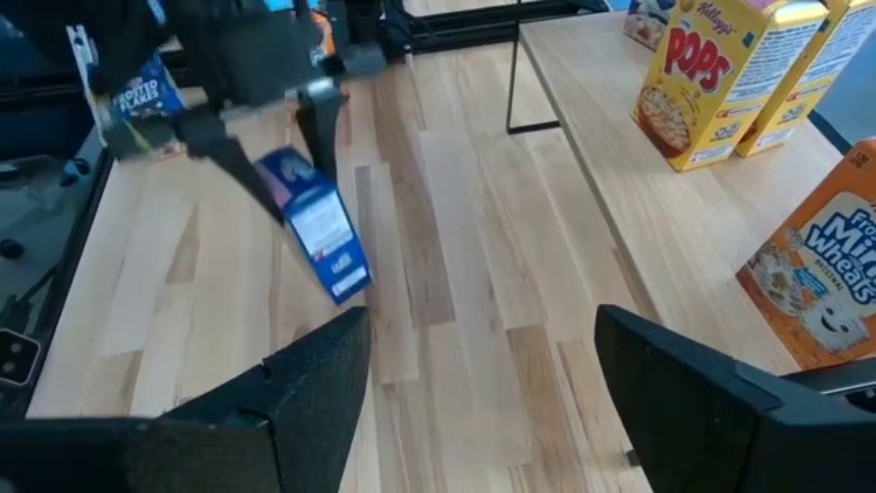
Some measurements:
Input: More than 0.9 inches wide: is that true of the blue box at pixel 303,186?
Output: Yes
Input: What distance separates the yellow box at pixel 734,41 from the camera? Measure in inches.
Output: 10.3
Input: What distance is the blue box at pixel 303,186 from the camera at? Measure in inches.
Output: 12.2
Input: What's the spatial distance between the yellow box at pixel 734,41 and the blue box at pixel 303,186? Measure in inches.
Output: 11.4
Input: The blue box at pixel 303,186 — how long is it? Measure in inches.
Output: 5.2
